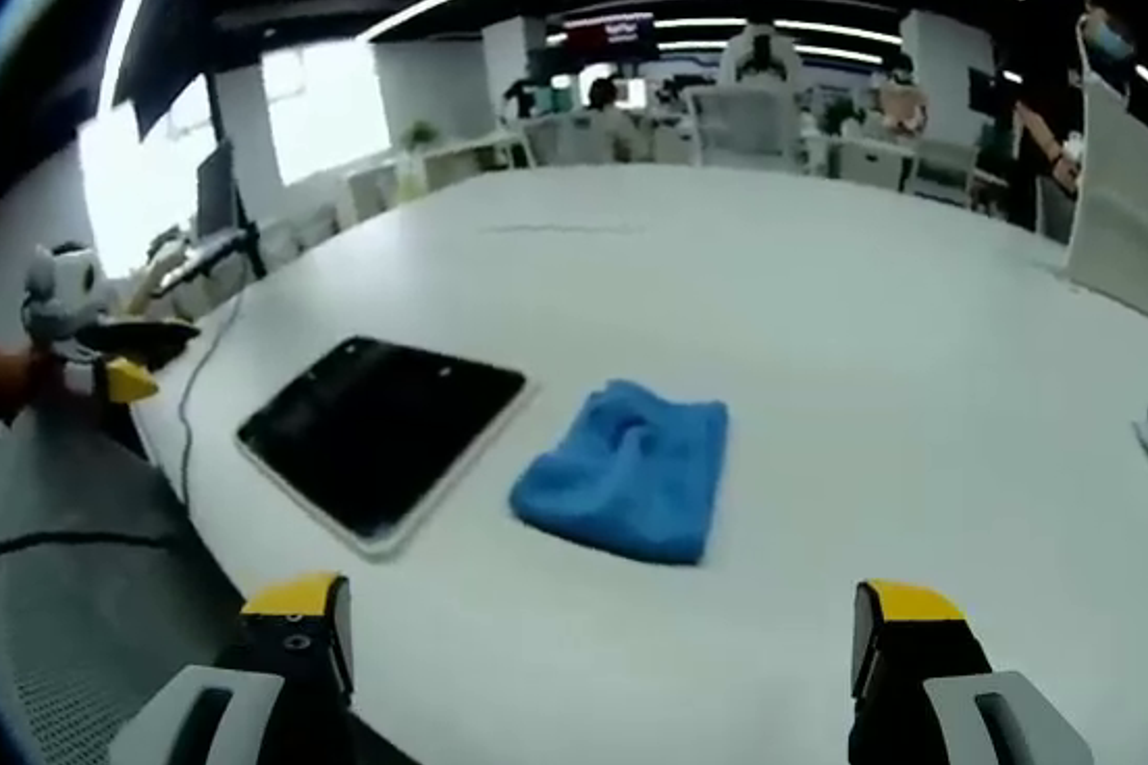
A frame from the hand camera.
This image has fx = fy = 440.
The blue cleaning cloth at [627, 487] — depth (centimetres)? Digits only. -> 20
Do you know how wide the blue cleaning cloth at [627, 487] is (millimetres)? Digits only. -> 88
